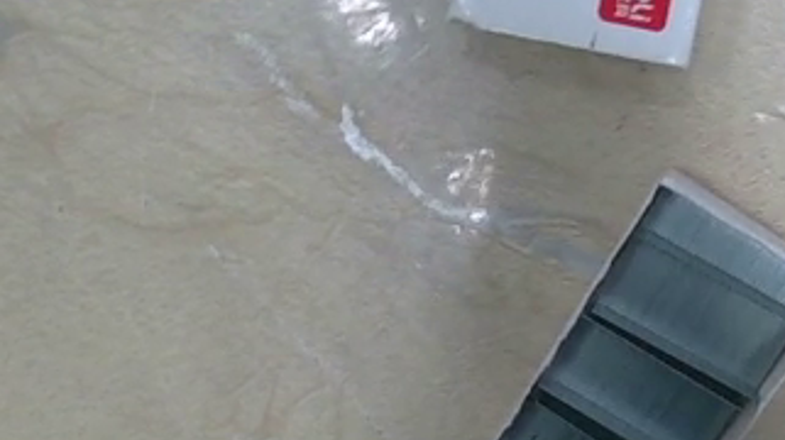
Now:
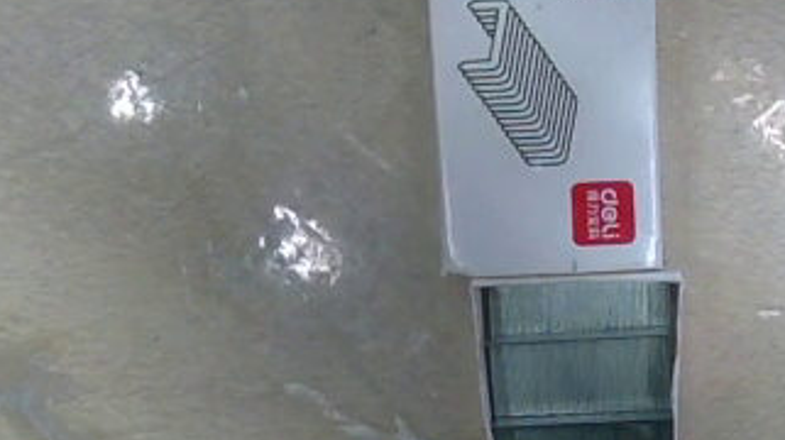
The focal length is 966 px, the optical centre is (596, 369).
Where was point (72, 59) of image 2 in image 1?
out of view
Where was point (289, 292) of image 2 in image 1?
out of view
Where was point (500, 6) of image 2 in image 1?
out of view
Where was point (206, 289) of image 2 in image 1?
out of view
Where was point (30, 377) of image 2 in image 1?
out of view
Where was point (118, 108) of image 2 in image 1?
out of view
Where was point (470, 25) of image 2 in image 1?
out of view
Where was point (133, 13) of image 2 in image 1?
out of view
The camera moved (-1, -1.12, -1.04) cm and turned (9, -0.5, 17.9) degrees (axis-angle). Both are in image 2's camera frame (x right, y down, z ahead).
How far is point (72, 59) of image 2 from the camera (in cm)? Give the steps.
Match in image 1: out of view, so can't triangulate
Depth ≈ 14.3 cm
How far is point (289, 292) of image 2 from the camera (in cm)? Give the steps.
Match in image 1: out of view, so can't triangulate
Depth ≈ 14.9 cm
